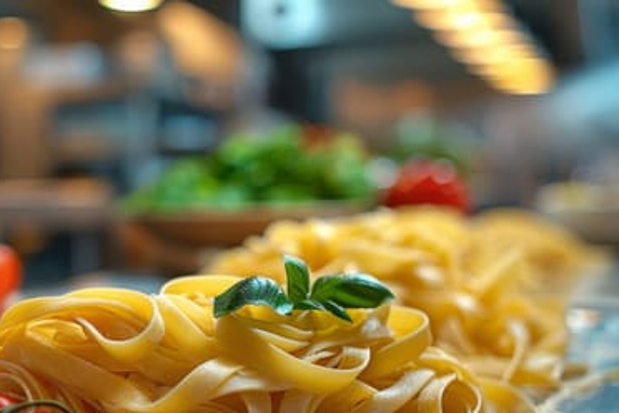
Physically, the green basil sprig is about 0.065 metres in length.
